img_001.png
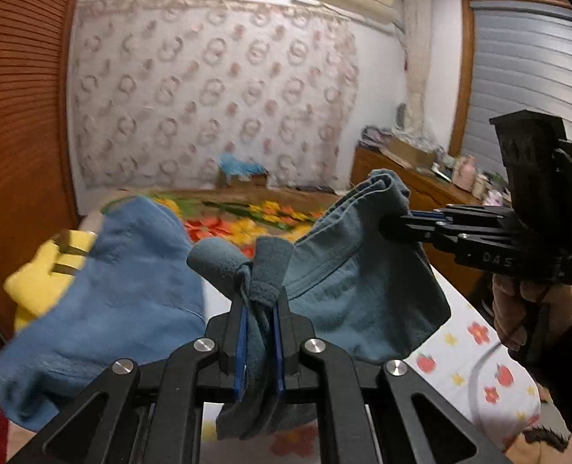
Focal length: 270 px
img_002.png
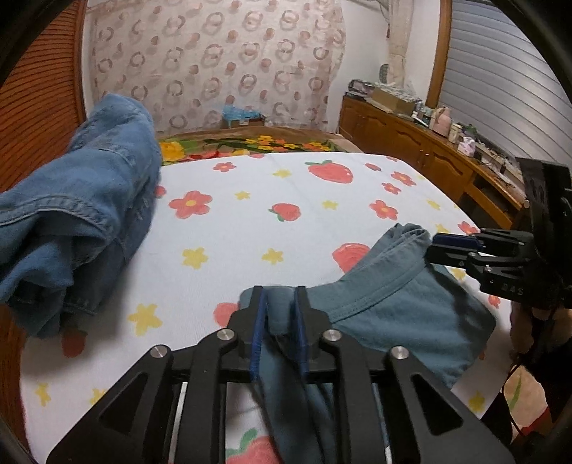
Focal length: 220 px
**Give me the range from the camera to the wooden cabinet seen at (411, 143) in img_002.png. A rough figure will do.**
About 1.2 m

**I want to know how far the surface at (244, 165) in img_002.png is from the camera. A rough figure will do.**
About 0.3 m

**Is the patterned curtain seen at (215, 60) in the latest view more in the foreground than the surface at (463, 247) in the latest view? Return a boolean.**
False

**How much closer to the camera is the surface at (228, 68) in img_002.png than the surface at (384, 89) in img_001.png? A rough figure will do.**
0.6 m

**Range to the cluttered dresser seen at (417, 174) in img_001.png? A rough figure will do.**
About 1.6 m

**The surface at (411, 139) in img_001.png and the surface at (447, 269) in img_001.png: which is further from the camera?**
The surface at (411, 139) in img_001.png

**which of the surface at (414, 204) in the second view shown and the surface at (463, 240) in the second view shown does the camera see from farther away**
The surface at (414, 204) in the second view shown

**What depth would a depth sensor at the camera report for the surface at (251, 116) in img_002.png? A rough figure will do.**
About 1.6 m

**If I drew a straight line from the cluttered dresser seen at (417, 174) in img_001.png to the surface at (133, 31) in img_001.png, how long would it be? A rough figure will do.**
About 2.2 m

